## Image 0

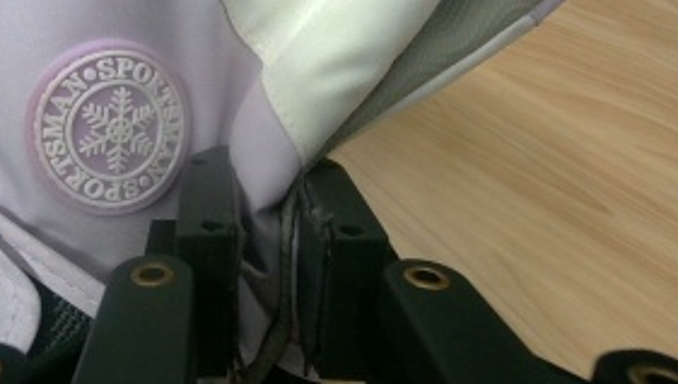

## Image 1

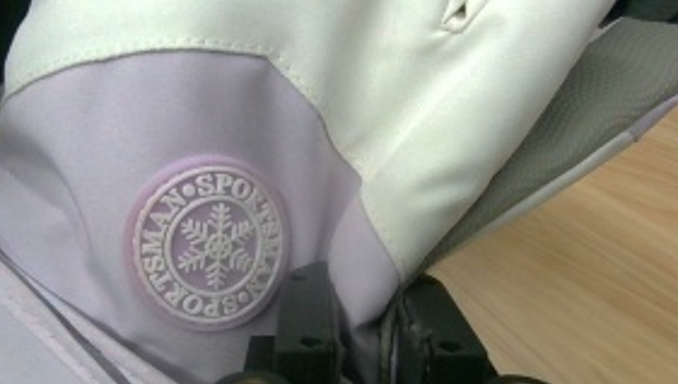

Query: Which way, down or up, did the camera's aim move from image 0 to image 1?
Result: up
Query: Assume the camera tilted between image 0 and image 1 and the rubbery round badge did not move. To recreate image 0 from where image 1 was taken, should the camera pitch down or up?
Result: down
